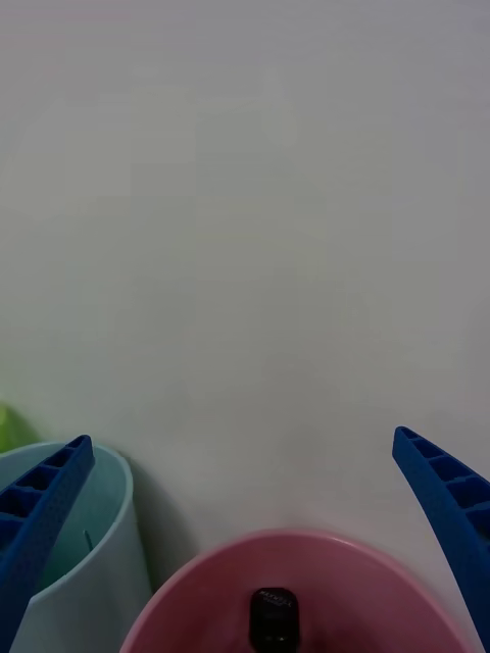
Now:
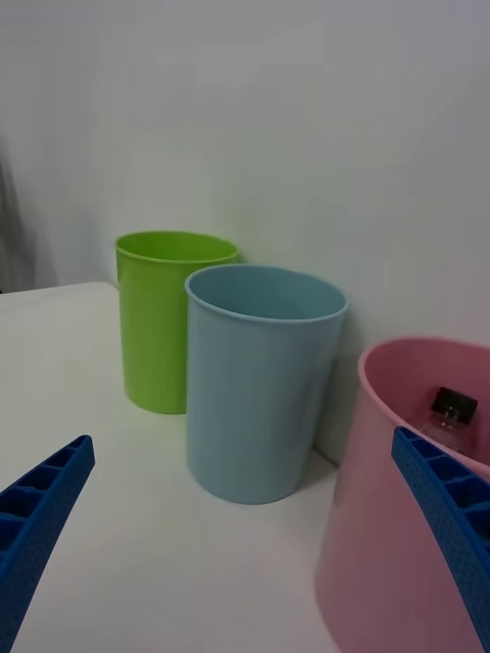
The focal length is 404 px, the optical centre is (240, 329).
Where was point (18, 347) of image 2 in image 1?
out of view
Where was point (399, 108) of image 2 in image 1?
[107, 248]
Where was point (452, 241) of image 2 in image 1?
[219, 402]
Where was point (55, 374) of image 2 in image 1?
out of view
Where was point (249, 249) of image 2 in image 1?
[24, 410]
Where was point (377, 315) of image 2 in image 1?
[178, 485]
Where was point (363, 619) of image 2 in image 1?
out of view
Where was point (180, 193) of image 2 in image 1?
out of view
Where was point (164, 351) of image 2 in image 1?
out of view
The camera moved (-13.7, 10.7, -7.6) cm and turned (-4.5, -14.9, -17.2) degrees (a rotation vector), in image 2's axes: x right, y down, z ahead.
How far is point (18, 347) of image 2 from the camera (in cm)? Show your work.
In image 1: out of view, so can't triangulate
Depth ≈ 67.9 cm
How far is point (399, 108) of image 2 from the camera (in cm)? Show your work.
In image 1: (107, 248)
Lens distortion: small
With the camera's turn undone = (107, 248) rotated by (4.5, 14.9, 17.2) degrees = (247, 199)
Disparity in x = 247 − 399 = -152 px
Pixels from centre = 247 − 240 = 7 px
Depth = (focal length × move right − pixels from centre × move ahead) / disparity = (404 × (-13.7) − 7 × (-7.6)) / (-152) = (-5534.8 − (-53.2)) / (-152) = -5481.6 / (-152) = 36.1 cm
